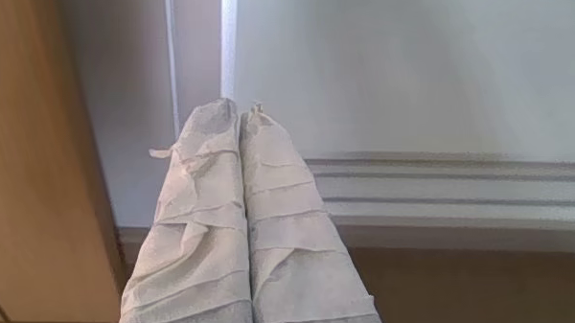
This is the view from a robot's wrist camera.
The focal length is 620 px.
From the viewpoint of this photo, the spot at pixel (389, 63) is 95.8 cm away.
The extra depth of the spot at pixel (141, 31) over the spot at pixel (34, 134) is 6.9 cm.
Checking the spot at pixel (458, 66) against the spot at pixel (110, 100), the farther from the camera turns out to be the spot at pixel (458, 66).
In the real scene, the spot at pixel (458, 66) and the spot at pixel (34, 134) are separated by 68.8 cm, point to point.
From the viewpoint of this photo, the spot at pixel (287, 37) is 96.4 cm away.
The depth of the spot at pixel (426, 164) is 86.6 cm.
